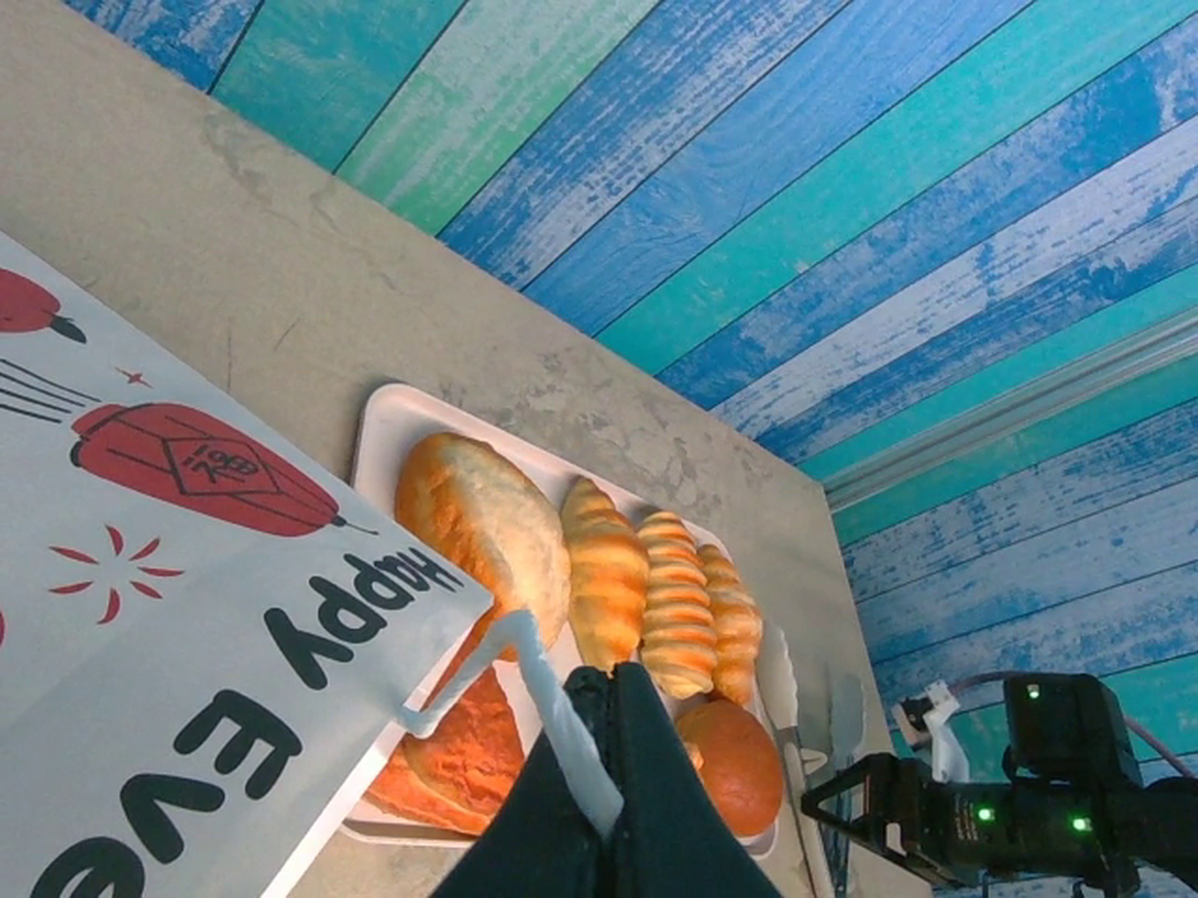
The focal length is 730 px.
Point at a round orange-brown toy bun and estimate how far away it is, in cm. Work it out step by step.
Pixel: (738, 766)
Edges: (708, 703), (768, 824)
Span in the image = √((768 − 708)² + (824 − 703)²) = 135 px
Actual span ≈ 9.3 cm
Depth = focal length × actual span / span in the image = 730 × 9.3 / 135 = 50.3 cm
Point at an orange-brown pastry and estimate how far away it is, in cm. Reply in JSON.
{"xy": [734, 608], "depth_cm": 59.1}
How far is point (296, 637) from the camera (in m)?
0.148
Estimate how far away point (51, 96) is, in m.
0.398
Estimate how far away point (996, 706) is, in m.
0.785
